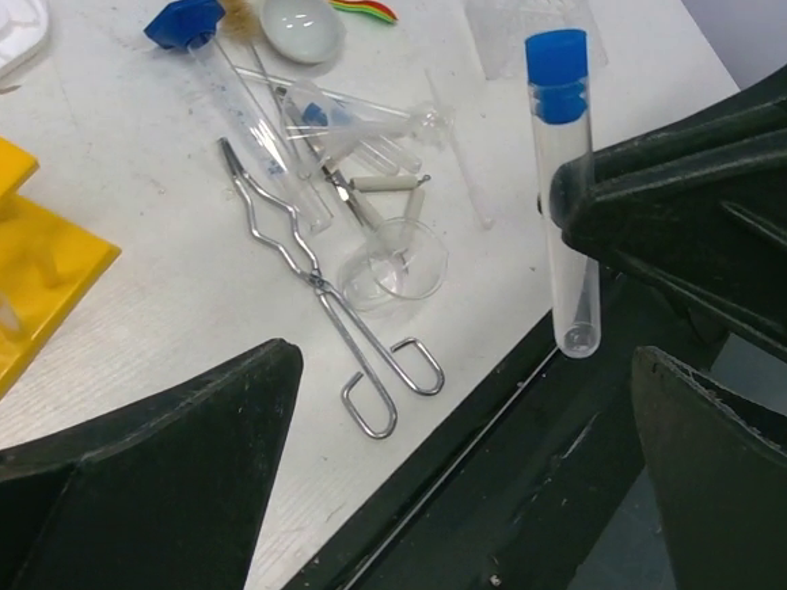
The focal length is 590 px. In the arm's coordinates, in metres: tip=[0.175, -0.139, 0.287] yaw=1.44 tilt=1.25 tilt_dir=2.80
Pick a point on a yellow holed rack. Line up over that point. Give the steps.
Yellow holed rack: at (8, 262)
Spot straight below the gripper: (254, 424)
Gap right in the image ≈ -0.144 m
Gap up in the image ≈ 0.081 m
Image right, in the arm's axes = (cos(yaw), sin(yaw)) = (cos(1.44), sin(1.44)) = (0.130, 0.991)
Image up, in the arm's axes = (-sin(yaw), cos(yaw)) = (-0.991, 0.130)
Move = gap right · image right + gap up · image up = -0.144 · (0.130, 0.991) + 0.081 · (-0.991, 0.130) = (-0.099, -0.132) m
Goal = tip + move = (0.175, -0.139) + (-0.099, -0.132) = (0.076, -0.271) m
Distance to move = √((-0.099)² + (-0.132)²) = 0.165 m
Lined up already (within 0.02 m)? 0.165 ≥ 0.02, so no
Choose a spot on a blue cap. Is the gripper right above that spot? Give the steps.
Blue cap: at (183, 23)
Spot straight below the gripper: (254, 424)
Gap right in the image ≈ -0.082 m
Gap up in the image ≈ 0.250 m
Image right, in the arm's axes = (cos(yaw), sin(yaw)) = (cos(1.44), sin(1.44)) = (0.130, 0.991)
Image up, in the arm's axes = (-sin(yaw), cos(yaw)) = (-0.991, 0.130)
Move = gap right · image right + gap up · image up = -0.082 · (0.130, 0.991) + 0.250 · (-0.991, 0.130) = (-0.258, -0.049) m
Goal = tip + move = (0.175, -0.139) + (-0.258, -0.049) = (-0.083, -0.188) m
Distance to move = √((-0.258)² + (-0.049)²) = 0.263 m
Lined up (within 0.02 m)? 0.263 ≥ 0.02, so no
